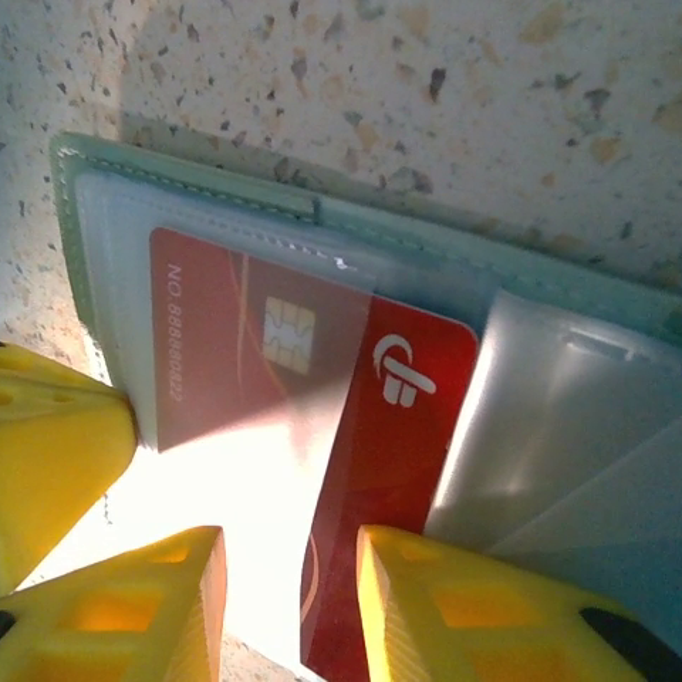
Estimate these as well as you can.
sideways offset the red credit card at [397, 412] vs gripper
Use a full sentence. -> Laterally, the red credit card lies away from the gripper tips by 1.4 cm to the right.
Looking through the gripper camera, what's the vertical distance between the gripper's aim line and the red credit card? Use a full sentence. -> Aligning the fingers with the red credit card, as seen in the wrist camera, takes a vertical move of 3.0 cm up.
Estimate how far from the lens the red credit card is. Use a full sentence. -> The z-distance from the camera to the red credit card is 7.8 cm.
